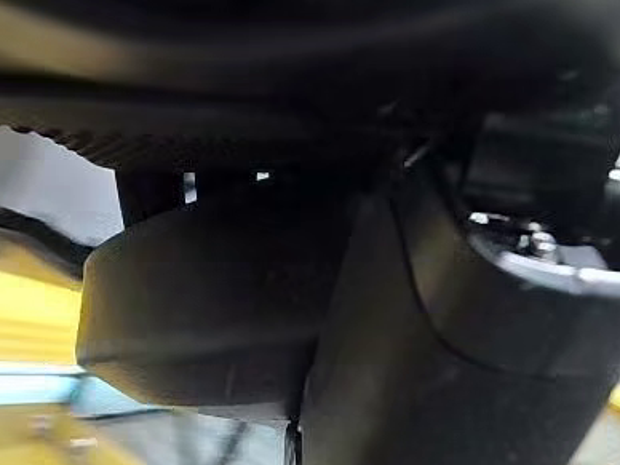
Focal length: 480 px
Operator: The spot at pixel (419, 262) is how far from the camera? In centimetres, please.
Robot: Roughly 6.3 centimetres
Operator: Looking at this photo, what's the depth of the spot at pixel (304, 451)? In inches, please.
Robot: Roughly 3.4 inches
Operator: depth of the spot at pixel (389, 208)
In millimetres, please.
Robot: Roughly 68 millimetres
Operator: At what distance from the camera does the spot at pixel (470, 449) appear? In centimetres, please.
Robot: Roughly 6.9 centimetres
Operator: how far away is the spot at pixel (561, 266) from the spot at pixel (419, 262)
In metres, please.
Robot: Roughly 0.016 metres
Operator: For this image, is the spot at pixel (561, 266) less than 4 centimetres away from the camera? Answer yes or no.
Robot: No
